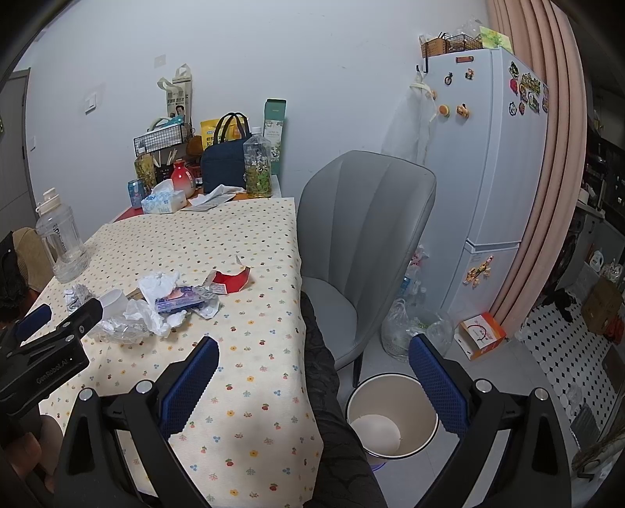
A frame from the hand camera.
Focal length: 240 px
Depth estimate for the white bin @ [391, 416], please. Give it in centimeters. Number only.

65.0

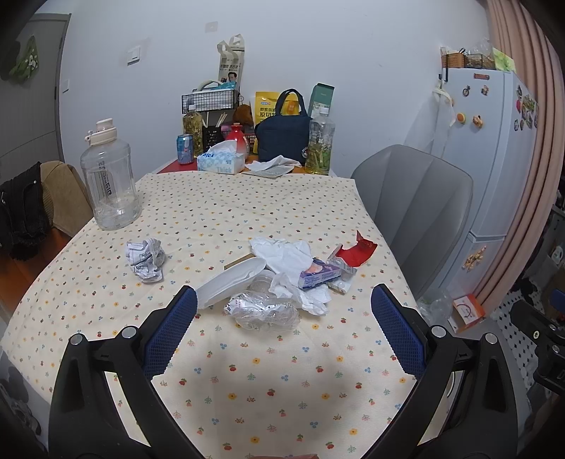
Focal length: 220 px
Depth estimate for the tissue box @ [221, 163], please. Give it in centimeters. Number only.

63.3

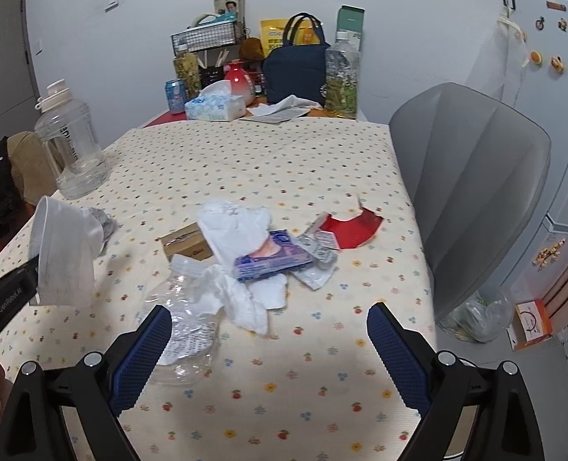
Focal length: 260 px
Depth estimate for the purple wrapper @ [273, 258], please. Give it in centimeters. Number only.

21.9

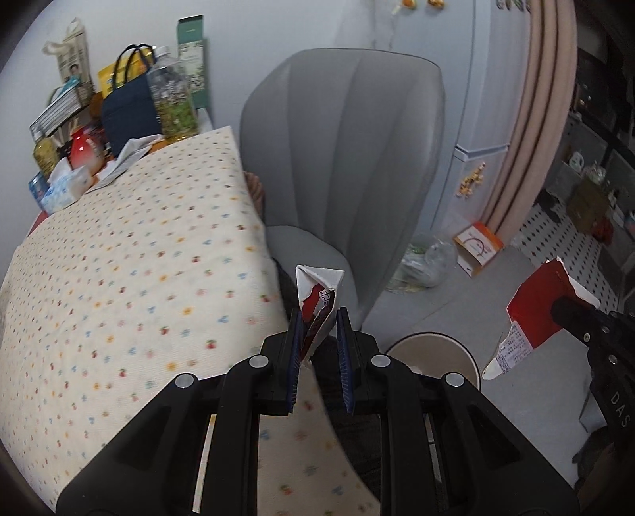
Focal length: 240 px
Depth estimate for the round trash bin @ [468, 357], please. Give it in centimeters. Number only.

42.3

